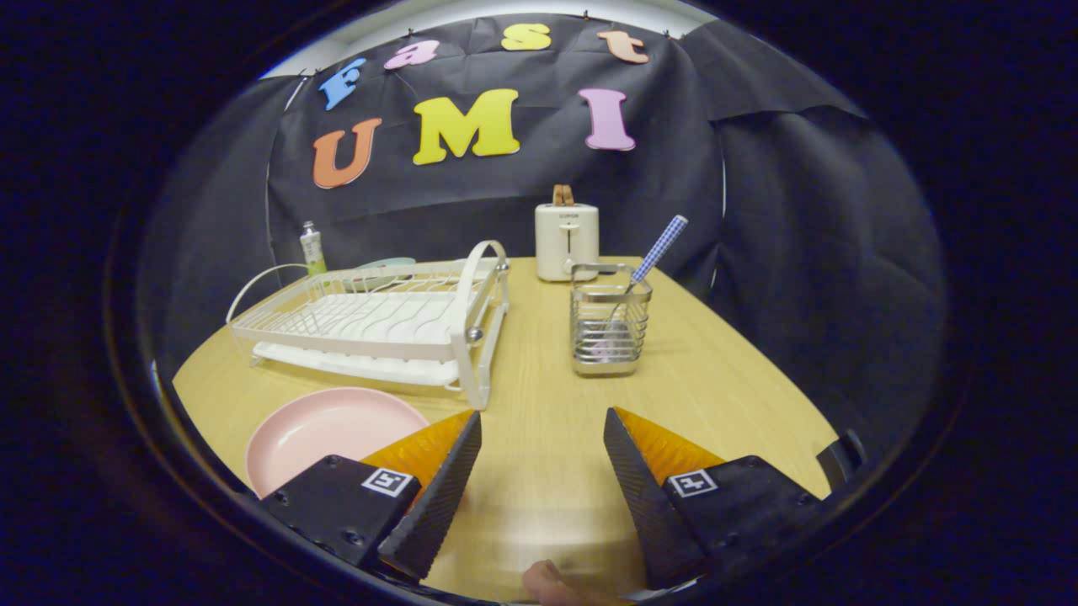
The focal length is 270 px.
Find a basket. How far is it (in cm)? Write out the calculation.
Pixel: (608, 330)
Edge pixels: (570, 319), (646, 322)
Apparent size = sqrt((646 - 570)^2 + (322 - 319)^2) = 76 px
Real size ≈ 7.3 cm
Distance from the camera = focal length * real size / apparent size = 270 * 7.3 / 76 = 25.9 cm
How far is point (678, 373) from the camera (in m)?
0.266
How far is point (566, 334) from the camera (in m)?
0.356
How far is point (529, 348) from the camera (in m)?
0.323
